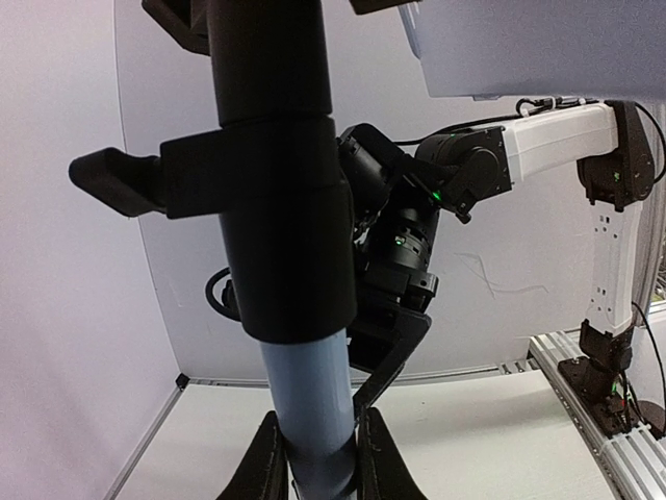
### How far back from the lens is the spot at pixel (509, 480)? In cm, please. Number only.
35.8

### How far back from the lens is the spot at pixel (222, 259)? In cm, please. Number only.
61.8

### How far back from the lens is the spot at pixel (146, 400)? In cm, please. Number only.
56.0

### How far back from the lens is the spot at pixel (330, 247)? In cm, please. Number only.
6.3

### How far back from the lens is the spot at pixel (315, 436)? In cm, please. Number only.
7.4

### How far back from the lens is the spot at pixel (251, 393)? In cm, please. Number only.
63.0

